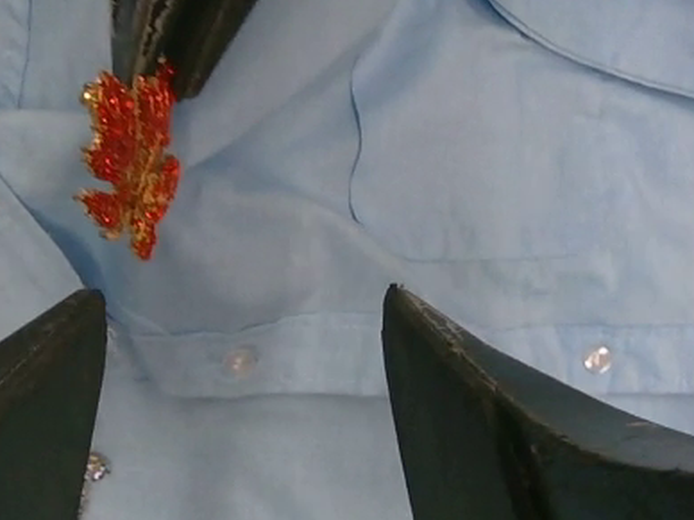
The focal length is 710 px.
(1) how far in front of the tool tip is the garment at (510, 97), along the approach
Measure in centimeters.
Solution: About 15.1 centimeters
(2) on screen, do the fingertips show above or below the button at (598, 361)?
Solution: Above
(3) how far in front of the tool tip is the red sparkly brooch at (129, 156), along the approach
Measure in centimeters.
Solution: About 2.4 centimeters
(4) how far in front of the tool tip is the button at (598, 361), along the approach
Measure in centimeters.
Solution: About 6.2 centimeters
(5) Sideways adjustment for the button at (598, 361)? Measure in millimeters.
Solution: 150 millimeters to the right
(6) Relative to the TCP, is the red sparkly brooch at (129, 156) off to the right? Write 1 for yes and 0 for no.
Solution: 0
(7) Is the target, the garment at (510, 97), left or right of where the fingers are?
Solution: Right
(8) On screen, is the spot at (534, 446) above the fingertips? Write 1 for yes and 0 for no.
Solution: 0
